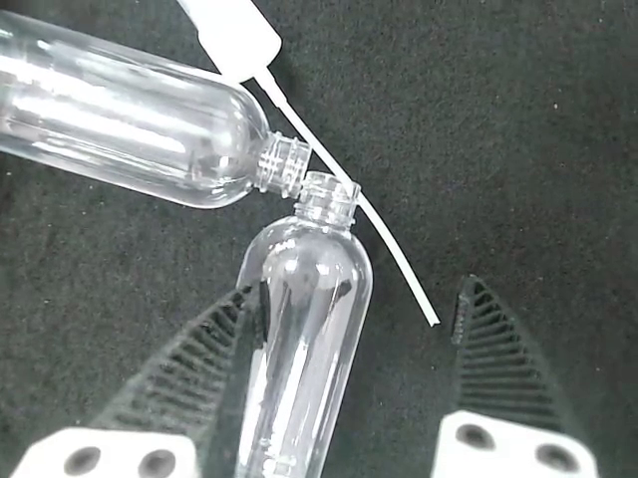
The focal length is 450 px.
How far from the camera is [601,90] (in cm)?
17.7

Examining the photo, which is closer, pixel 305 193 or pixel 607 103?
pixel 305 193

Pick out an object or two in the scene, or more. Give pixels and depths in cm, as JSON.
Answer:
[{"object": "capless bottle", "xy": [304, 330], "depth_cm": 13.0}]

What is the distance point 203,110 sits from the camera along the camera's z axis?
0.136 metres

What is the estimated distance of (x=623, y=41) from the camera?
0.582 ft

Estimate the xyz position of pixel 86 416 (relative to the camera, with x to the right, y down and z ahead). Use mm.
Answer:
(-82, 67, 165)

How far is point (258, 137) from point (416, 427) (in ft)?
0.393

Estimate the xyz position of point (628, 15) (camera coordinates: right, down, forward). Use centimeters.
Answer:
(12.5, -8.7, 17.8)

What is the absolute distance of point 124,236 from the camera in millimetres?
168

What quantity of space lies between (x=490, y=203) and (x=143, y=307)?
0.449ft

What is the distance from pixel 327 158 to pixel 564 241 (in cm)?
9.6

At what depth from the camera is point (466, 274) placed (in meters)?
0.172

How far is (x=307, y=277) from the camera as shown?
0.134 meters

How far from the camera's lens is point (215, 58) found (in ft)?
0.527

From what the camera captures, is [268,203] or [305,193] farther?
[268,203]

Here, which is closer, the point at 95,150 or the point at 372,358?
the point at 95,150

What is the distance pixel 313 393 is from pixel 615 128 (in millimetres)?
153

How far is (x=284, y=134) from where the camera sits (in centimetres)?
17.1
